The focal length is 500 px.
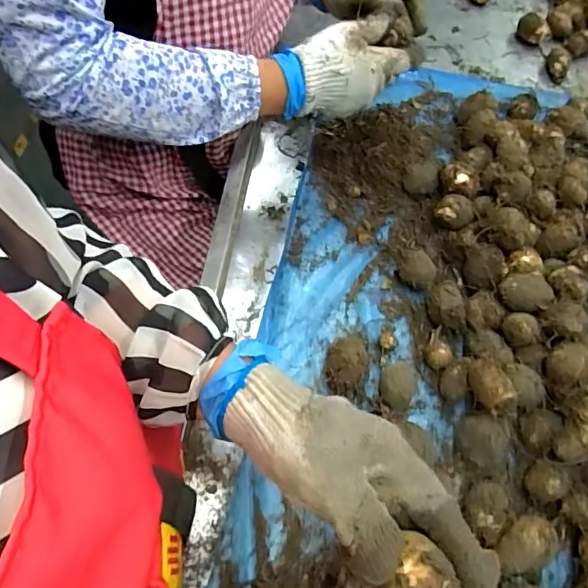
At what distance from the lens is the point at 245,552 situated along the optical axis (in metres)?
0.433

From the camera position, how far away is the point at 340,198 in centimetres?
60.9

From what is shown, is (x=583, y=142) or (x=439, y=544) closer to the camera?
(x=439, y=544)

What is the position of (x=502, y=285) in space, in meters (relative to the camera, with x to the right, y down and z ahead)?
(0.210, -0.008, 0.501)

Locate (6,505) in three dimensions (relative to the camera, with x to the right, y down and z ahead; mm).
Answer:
(-107, 79, 191)

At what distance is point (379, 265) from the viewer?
1.879ft

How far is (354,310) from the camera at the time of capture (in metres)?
0.547

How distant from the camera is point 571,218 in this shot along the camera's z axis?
1.839 feet

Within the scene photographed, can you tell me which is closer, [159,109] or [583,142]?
[159,109]

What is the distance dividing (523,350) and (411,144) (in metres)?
0.293

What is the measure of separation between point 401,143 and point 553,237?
212 mm

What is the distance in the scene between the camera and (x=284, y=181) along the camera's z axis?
2.049ft

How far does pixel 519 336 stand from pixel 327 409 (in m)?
0.282

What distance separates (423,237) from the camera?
0.584 m

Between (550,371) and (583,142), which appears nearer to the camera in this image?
(550,371)

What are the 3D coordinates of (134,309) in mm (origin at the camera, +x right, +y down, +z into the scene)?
(-105, 10, 336)

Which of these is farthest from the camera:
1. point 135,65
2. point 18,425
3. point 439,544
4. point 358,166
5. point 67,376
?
point 358,166

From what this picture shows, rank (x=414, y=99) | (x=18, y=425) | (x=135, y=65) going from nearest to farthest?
1. (x=18, y=425)
2. (x=135, y=65)
3. (x=414, y=99)

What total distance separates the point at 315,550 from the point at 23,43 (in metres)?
0.479

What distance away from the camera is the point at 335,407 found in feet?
0.984

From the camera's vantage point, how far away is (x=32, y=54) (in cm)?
40.4

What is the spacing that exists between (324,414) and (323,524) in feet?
0.670

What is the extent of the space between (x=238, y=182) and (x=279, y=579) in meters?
0.417
